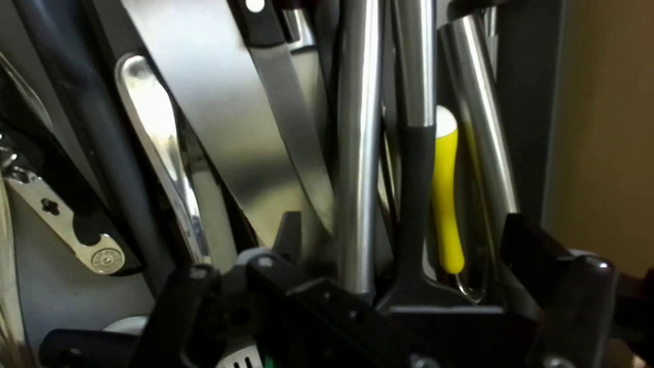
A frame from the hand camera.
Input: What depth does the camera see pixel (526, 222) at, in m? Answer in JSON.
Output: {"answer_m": 0.144}
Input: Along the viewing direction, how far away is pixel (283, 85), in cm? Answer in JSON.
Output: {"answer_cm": 17.1}
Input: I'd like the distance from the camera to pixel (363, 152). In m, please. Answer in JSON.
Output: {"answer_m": 0.174}
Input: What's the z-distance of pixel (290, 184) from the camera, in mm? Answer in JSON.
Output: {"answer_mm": 186}
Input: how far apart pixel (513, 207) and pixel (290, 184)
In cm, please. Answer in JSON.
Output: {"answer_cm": 12.5}
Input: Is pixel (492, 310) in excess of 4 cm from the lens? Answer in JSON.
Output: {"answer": true}
